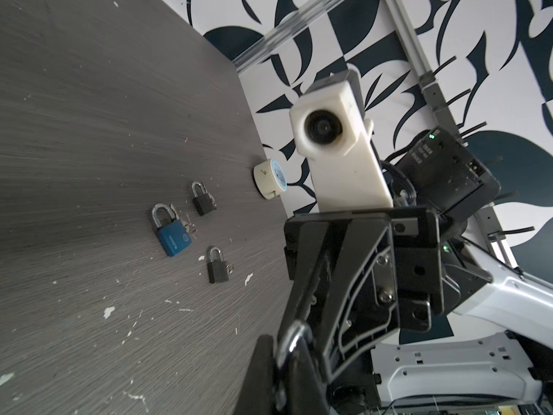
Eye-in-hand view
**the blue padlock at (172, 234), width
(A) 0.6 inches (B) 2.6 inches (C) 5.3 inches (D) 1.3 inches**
D

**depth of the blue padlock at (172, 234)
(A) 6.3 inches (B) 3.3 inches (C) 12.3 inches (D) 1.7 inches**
C

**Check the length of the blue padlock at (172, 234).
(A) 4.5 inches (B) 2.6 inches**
B

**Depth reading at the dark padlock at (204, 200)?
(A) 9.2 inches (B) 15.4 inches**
B

